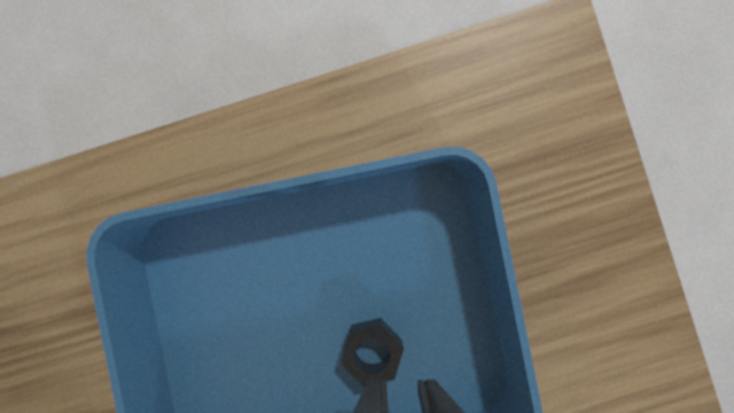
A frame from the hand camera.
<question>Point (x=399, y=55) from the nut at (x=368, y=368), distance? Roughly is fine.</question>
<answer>151 mm</answer>
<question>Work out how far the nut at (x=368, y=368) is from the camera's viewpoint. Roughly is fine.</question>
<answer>210 mm</answer>
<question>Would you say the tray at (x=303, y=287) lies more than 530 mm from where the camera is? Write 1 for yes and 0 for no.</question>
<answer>0</answer>
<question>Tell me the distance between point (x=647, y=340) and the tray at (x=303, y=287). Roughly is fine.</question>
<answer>169 mm</answer>
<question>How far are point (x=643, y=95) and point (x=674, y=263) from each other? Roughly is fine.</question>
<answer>83 mm</answer>
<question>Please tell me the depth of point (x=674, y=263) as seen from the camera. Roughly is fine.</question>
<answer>219 mm</answer>
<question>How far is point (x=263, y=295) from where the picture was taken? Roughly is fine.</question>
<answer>218 mm</answer>
